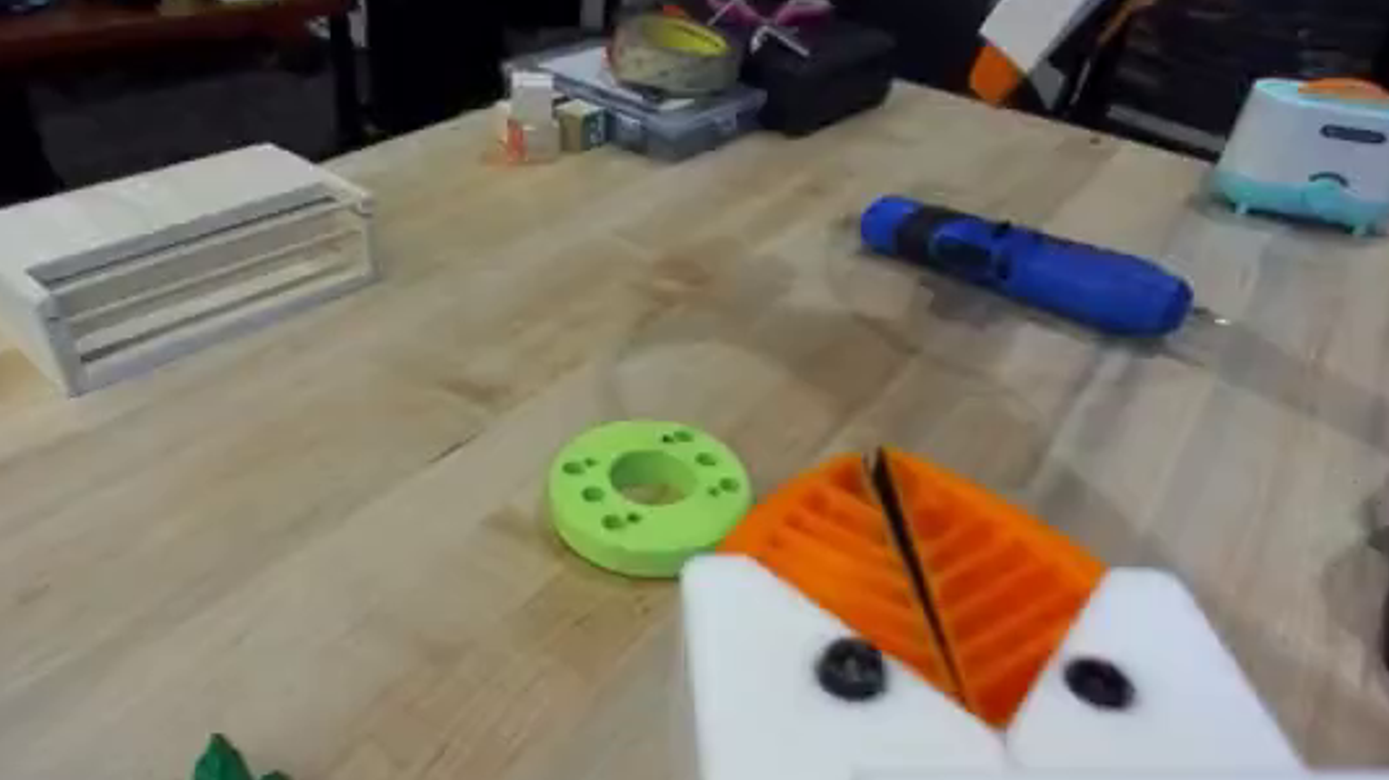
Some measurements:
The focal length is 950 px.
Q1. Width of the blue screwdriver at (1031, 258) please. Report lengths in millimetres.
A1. Approx. 46 mm

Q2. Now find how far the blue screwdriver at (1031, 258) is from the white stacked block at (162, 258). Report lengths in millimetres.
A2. Approx. 494 mm

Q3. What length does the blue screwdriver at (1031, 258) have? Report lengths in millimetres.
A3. Approx. 202 mm

